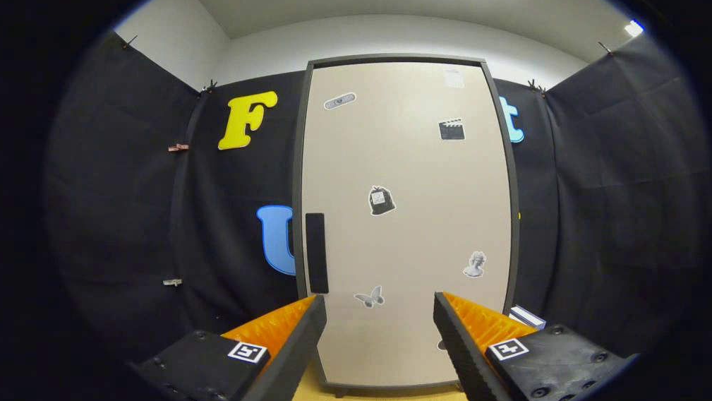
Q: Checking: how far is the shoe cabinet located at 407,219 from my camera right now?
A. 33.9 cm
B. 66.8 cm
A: A
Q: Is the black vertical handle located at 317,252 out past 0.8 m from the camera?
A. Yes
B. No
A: B
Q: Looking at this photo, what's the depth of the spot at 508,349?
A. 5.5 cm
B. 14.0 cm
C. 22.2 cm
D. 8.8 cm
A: A
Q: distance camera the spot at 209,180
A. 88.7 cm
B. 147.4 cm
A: A
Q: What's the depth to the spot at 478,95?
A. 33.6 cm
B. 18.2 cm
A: A
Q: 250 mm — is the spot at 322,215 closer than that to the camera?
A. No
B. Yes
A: A
